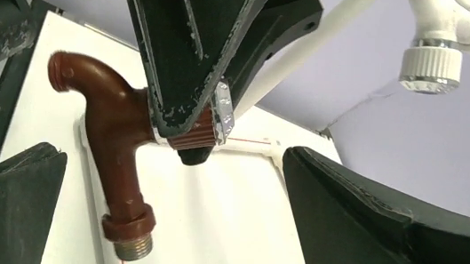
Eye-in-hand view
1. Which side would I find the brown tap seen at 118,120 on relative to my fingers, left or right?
left
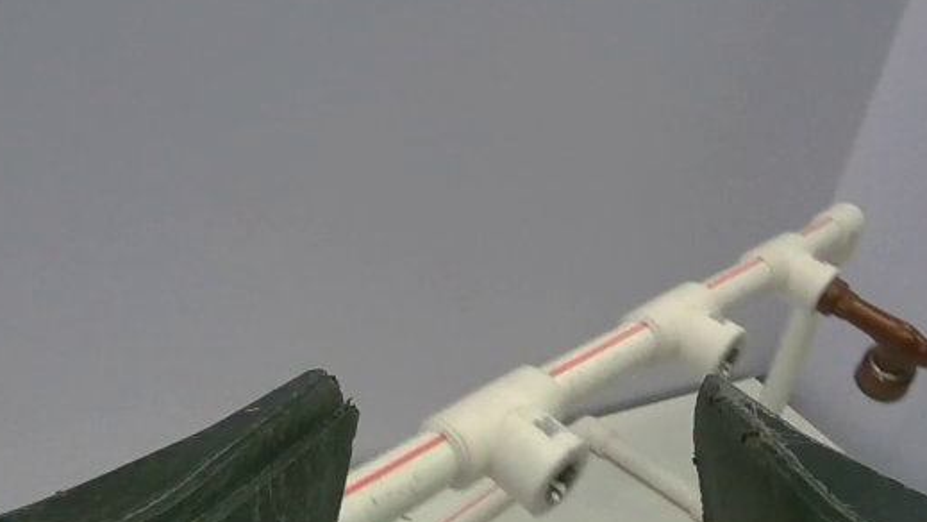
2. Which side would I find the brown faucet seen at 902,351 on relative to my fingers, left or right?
right
